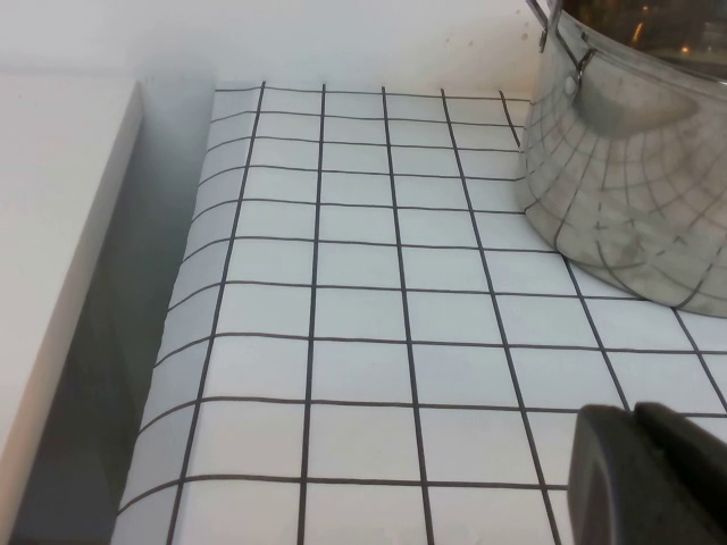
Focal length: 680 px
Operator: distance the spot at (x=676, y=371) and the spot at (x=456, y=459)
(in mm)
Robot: It's about 129 mm.
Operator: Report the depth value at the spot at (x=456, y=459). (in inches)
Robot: Estimated at 11.6 in.
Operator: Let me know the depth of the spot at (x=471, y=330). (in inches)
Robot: It's 14.1 in away.
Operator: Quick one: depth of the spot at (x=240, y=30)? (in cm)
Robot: I'd say 55.1 cm.
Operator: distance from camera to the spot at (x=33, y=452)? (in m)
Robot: Estimated at 0.321 m.
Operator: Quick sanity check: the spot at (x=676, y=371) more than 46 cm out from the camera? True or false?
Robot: false
